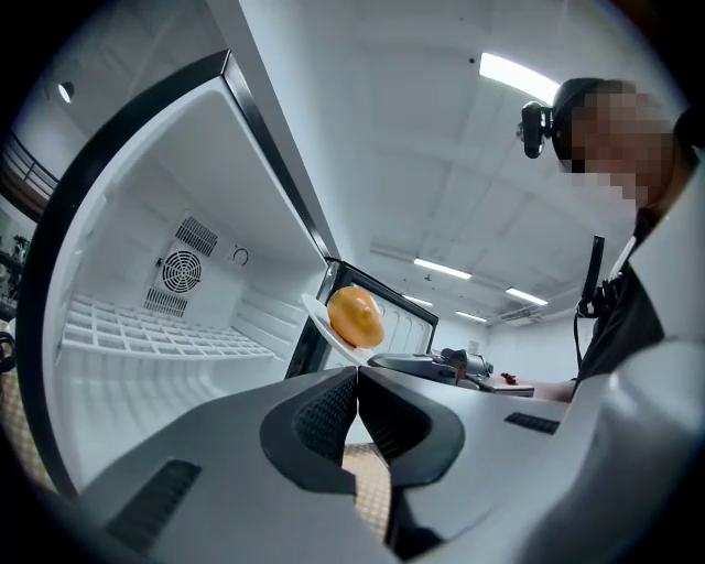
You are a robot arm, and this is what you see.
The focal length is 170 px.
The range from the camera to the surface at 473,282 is 14 feet.
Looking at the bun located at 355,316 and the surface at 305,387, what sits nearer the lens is the surface at 305,387.
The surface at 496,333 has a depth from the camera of 17 feet.
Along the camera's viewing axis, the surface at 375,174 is 8 feet out.
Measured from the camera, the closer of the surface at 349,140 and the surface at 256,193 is the surface at 256,193.
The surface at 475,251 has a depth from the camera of 11 feet.
